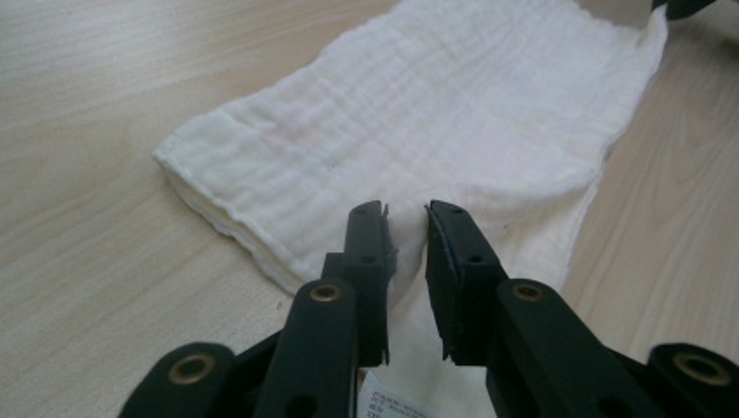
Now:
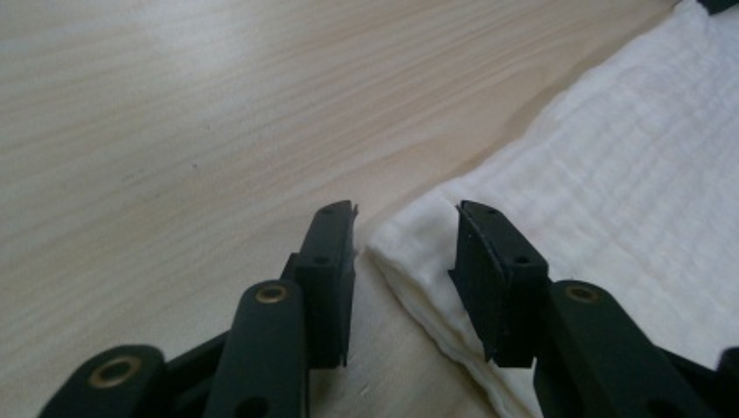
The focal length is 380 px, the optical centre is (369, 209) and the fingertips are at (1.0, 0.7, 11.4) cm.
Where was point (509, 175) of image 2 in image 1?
[279, 90]
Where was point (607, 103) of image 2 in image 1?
[372, 38]
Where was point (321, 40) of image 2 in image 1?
out of view
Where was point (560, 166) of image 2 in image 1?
[324, 83]
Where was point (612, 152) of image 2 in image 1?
[372, 73]
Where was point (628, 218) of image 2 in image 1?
[384, 121]
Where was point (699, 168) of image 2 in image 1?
[454, 87]
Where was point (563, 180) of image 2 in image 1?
[327, 93]
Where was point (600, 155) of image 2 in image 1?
[361, 75]
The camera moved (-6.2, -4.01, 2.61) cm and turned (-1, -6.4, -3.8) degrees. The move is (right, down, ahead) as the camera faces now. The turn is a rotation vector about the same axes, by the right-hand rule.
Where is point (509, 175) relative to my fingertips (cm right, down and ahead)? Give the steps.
In image 1: (279, 90)
Lens distortion: small
Without the rotation = (279, 90) rotated by (1, 6.4, 3.8) degrees = (331, 81)
Disparity in x = 331 − 509 = -178 px
Pixels from centre = 331 − 369 = -38 px
Depth = (focal length × move right − pixels from centre × move ahead) ÷ disparity = (380 × (-6.2) − (-38) × 2.61) ÷ (-178) = (-2356 − (-99.18)) ÷ (-178) = -2256.82 ÷ (-178) = 12.7 cm
Right of the camera = (x − centre x) × depth ÷ focal length = (509 − 369) × 12.7 ÷ 380 = 4.7 cm
Down from the camera = (y − centre y) × depth ÷ focal length = (175 − 209) × 12.7 ÷ 380 = -1.1 cm
Offset = (right, down, depth) − fingertips = (4.7, -1.1, 12.7) − (1.0, 0.7, 11.4) = (3.7, -1.8, 1.3) cm
Is that point where the fingertips would close? no
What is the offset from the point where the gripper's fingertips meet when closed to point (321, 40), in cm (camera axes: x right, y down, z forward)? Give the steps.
In image 1: out of view, so can't triangulate
Depth ≈ 16.3 cm
Right of the camera = (x − centre x) × depth ÷ focal length = (321 − 369) × 16.3 ÷ 380 = -2.1 cm
Down from the camera = (y − centre y) × depth ÷ focal length = (40 − 209) × 16.3 ÷ 380 = -7.2 cm
Offset = (right, down, depth) − fingertips = (-2.1, -7.2, 16.3) − (1.0, 0.7, 11.4) = (-3.1, -7.9, 4.9) cm
Is that point where the fingertips would close? no
